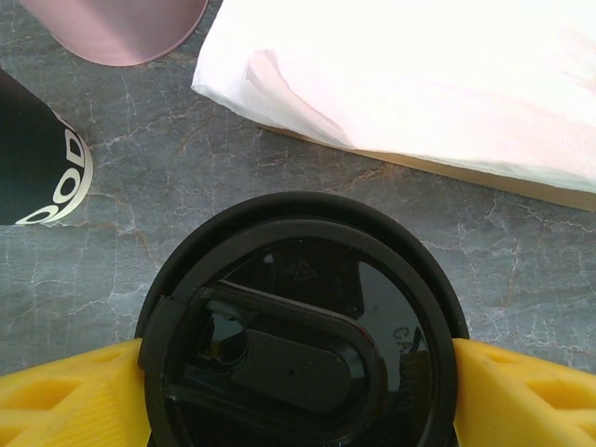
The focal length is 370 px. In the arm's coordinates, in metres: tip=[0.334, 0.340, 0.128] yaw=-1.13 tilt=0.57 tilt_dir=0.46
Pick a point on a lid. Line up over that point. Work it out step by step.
Lid: at (300, 321)
Spot straight below the gripper: (303, 357)
Gap right in the picture ≈ -0.001 m
Gap up in the picture ≈ 0.010 m
Picture right, in the arm's axes = (cos(yaw), sin(yaw)) = (cos(-1.13), sin(-1.13)) = (0.427, -0.904)
Picture up, in the arm's axes = (-sin(yaw), cos(yaw)) = (0.904, 0.427)
Move = gap right × picture right + gap up × picture up = -0.001 × (0.427, -0.904) + 0.010 × (0.904, 0.427) = (0.009, 0.005) m
Target = tip + move = (0.334, 0.340) + (0.009, 0.005) = (0.343, 0.345) m
Length of the move = √(0.009² + 0.005²) = 0.010 m
Lined up to begin with (within 0.02 m)? 0.010 < 0.02, so yes
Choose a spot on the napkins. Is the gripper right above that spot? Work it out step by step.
Napkins: at (419, 84)
Spot straight below the gripper: (303, 357)
Gap right in the picture ≈ 0.052 m
Gap up in the picture ≈ 0.103 m
Picture right, in the arm's axes = (cos(yaw), sin(yaw)) = (cos(-1.13), sin(-1.13)) = (0.427, -0.904)
Picture up, in the arm's axes = (-sin(yaw), cos(yaw)) = (0.904, 0.427)
Move = gap right × picture right + gap up × picture up = 0.052 × (0.427, -0.904) + 0.103 × (0.904, 0.427) = (0.115, -0.003) m
Target = tip + move = (0.334, 0.340) + (0.115, -0.003) = (0.449, 0.337) m
Length of the move = √(0.115² + (-0.003)²) = 0.115 m
Lined up (within 0.02 m)? 0.115 ≥ 0.02, so no
